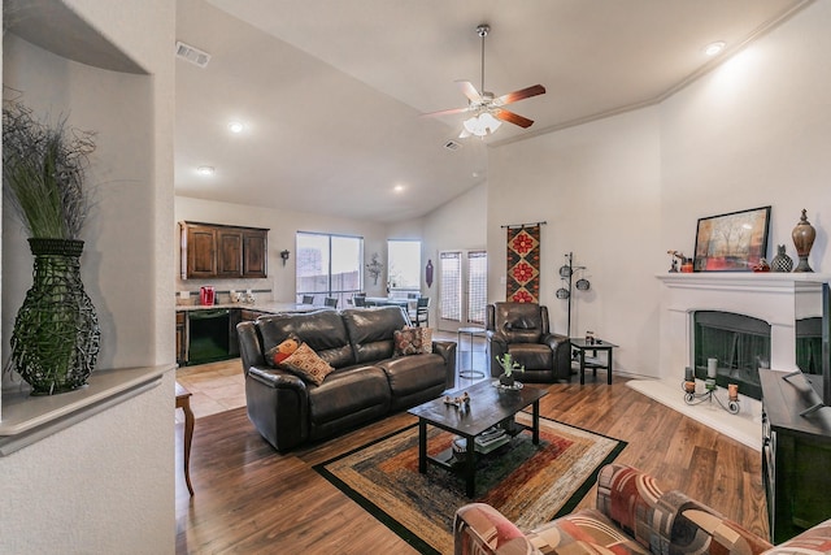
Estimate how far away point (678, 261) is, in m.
4.297
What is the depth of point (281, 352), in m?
3.247
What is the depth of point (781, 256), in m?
3.133
